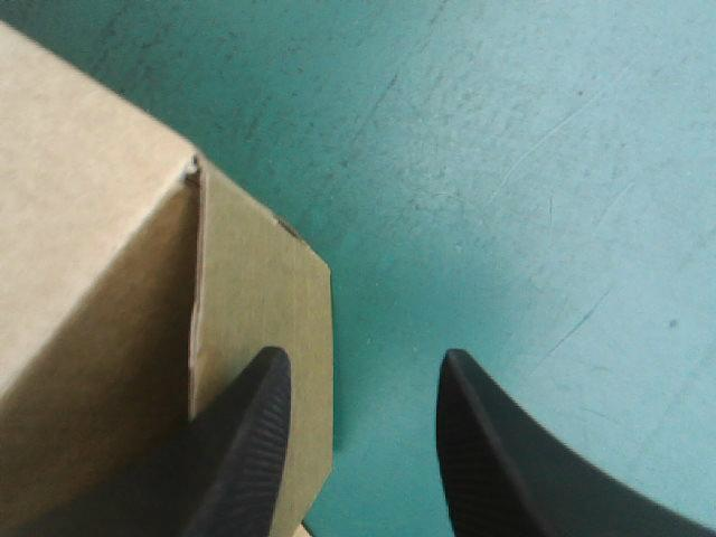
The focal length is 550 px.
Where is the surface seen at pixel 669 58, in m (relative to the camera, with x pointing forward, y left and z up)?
(0.256, -0.144, 0.085)

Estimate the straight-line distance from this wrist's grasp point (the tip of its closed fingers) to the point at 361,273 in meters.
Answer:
0.158

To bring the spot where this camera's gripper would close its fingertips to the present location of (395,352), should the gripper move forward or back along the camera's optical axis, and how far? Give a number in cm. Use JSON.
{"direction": "forward", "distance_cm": 15.5}

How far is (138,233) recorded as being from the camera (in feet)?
0.330

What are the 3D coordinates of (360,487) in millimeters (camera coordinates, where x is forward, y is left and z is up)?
(281, -2, -123)

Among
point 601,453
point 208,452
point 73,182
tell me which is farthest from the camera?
point 601,453

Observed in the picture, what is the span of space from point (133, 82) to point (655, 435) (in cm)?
31.4

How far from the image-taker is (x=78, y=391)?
4.26 inches

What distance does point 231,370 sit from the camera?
0.429ft

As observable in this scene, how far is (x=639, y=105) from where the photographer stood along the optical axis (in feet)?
0.849

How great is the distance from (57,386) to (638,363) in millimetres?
245

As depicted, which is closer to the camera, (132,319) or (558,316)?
(132,319)

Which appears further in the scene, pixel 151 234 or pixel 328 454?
pixel 328 454

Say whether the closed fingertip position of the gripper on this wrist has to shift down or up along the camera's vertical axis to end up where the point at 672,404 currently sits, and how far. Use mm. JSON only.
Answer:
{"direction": "down", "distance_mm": 42}

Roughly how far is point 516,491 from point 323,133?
232 millimetres

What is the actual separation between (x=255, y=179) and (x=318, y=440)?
0.435 feet

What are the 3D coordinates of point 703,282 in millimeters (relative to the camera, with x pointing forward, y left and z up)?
(255, -158, -18)

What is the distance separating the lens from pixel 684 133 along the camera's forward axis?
0.256 m

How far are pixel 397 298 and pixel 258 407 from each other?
0.618 ft

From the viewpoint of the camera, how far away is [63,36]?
304mm

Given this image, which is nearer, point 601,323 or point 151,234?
point 151,234

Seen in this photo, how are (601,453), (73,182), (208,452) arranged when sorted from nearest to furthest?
(208,452) → (73,182) → (601,453)

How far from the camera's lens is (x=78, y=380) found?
0.351 feet

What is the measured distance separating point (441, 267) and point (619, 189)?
90 mm

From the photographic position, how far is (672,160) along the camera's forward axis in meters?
0.257

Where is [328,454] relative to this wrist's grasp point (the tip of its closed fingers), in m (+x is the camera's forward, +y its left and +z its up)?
(0.146, 0.015, -0.070)

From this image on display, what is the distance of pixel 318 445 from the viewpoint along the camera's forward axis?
0.240 m
